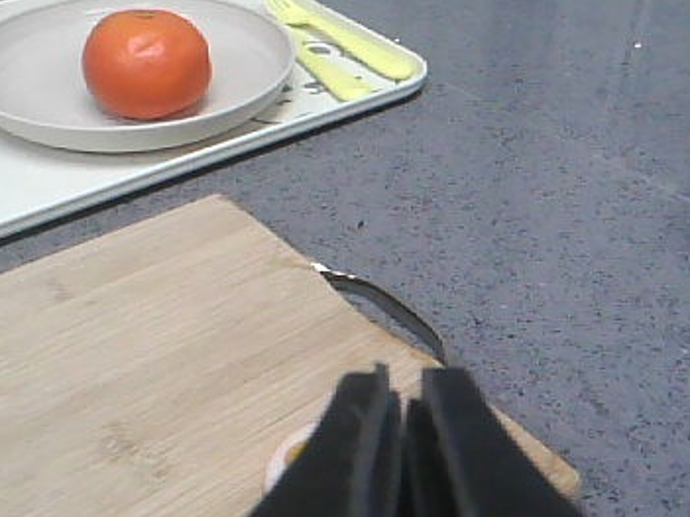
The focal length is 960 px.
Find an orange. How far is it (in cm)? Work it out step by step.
Pixel: (146, 56)
Endpoints: (81, 64), (209, 64)
Size in pixels = 209 - 81 = 128 px
Real size: about 7.0 cm
Distance from the camera = focal length * real size / size in pixels = 960 * 7.0 / 128 = 52.5 cm
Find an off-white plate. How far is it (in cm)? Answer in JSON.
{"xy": [18, 73], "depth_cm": 61.7}
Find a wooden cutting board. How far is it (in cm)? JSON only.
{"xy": [18, 453], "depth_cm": 34.3}
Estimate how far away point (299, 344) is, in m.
0.40
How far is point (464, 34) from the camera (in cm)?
71.6
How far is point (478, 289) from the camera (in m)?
0.46
